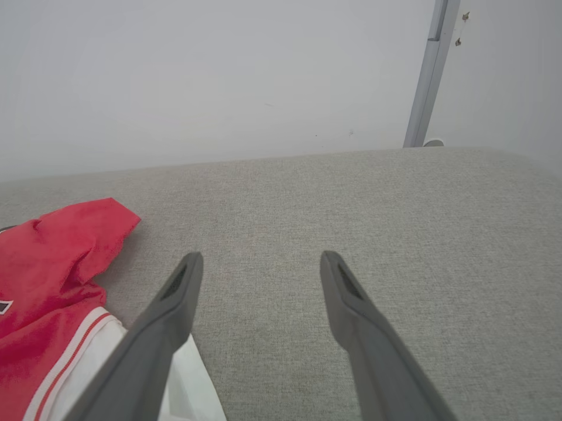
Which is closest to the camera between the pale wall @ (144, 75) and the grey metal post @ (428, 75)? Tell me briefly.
The pale wall, it seems.

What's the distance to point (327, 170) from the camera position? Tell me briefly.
Roughly 37.6 centimetres from the viewpoint.

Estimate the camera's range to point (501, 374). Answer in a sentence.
Point (501, 374) sits about 18.9 centimetres away.

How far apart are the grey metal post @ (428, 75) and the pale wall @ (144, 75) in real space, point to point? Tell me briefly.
About 51.5 centimetres, straight-line.

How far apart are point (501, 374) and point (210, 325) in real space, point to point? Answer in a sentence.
That's roughly 19.3 centimetres.

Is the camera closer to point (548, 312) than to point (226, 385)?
No.

